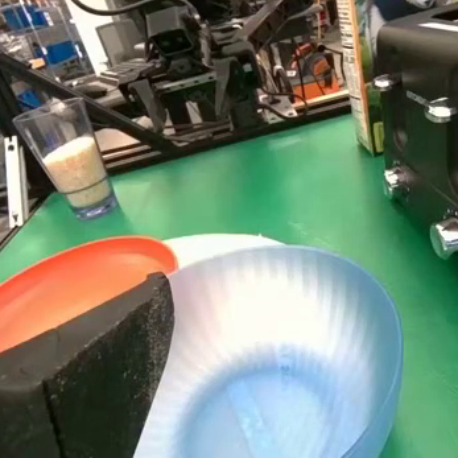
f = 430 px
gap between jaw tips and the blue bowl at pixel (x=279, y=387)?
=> Approximately 16.7 cm
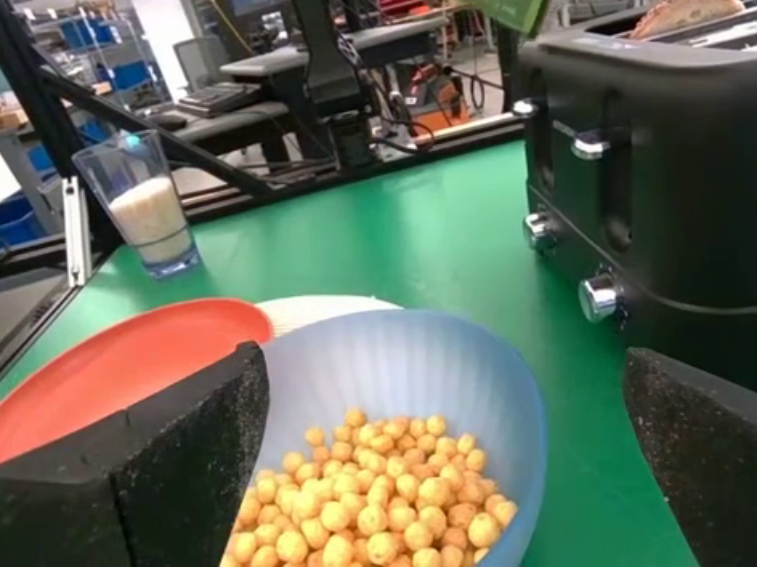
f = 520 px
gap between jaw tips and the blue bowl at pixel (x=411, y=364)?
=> Approximately 17.0 cm
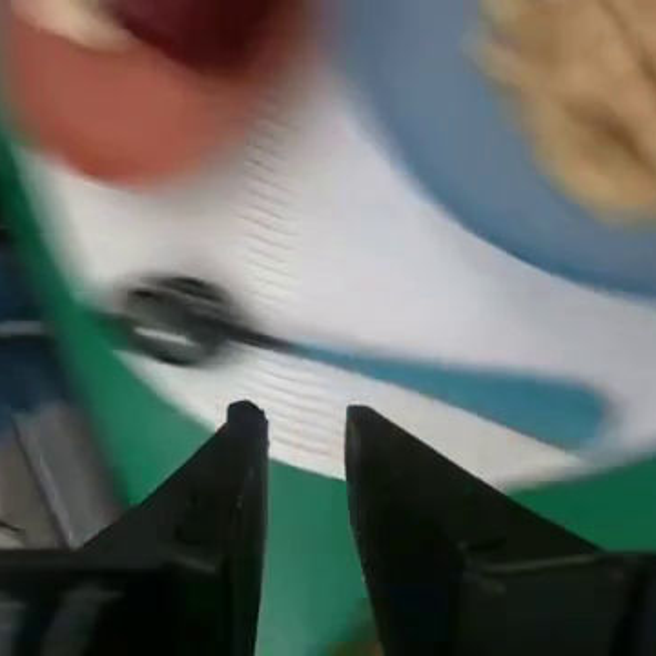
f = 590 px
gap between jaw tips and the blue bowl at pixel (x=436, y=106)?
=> Approximately 12.6 cm
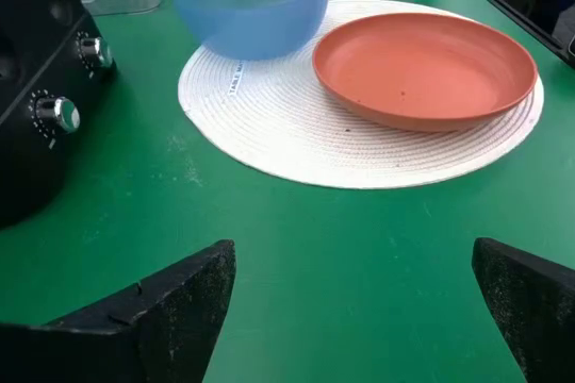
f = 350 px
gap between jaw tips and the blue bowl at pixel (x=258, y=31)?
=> Approximately 30.5 cm
